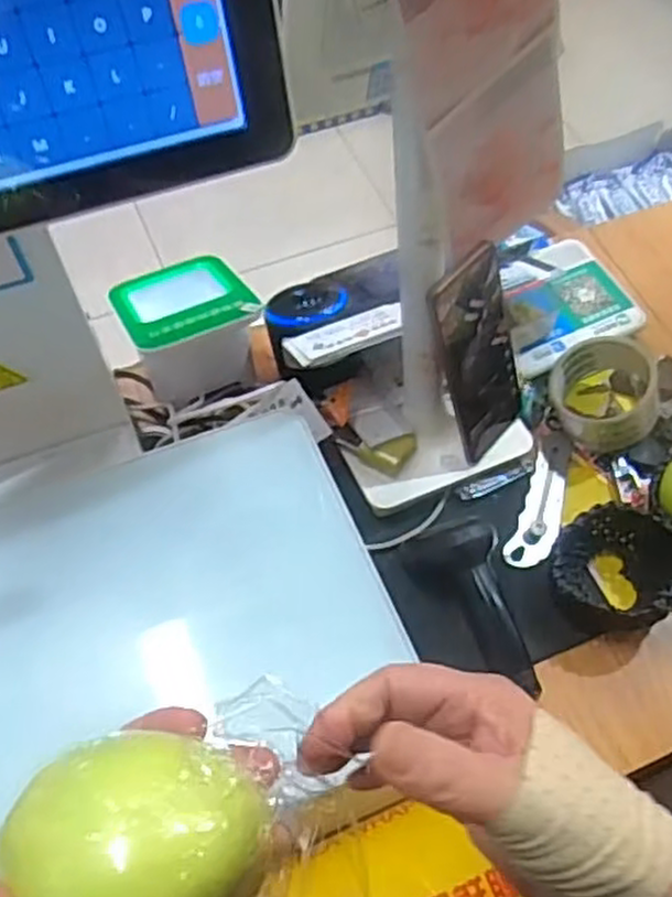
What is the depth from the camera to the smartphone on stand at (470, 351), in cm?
61.8
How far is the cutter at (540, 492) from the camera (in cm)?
66.2
